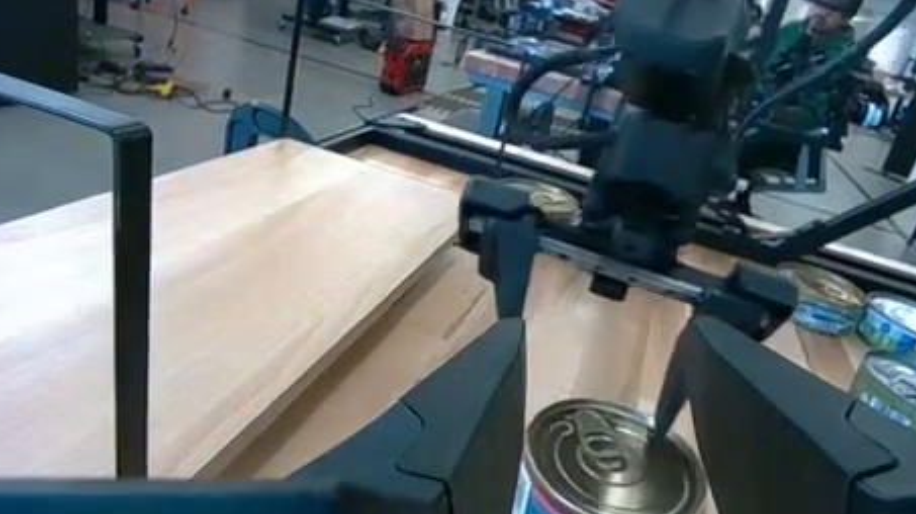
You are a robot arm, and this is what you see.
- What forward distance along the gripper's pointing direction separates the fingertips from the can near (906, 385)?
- 31.2 centimetres
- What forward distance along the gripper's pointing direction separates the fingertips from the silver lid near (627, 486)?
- 13.3 centimetres
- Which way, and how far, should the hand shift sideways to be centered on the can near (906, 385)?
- right by 24.4 centimetres
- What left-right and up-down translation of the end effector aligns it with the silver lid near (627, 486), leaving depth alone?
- right by 2.1 centimetres / down by 14.3 centimetres
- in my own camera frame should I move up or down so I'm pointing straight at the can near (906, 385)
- down
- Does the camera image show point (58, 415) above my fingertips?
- no
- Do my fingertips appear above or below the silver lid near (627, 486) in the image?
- above
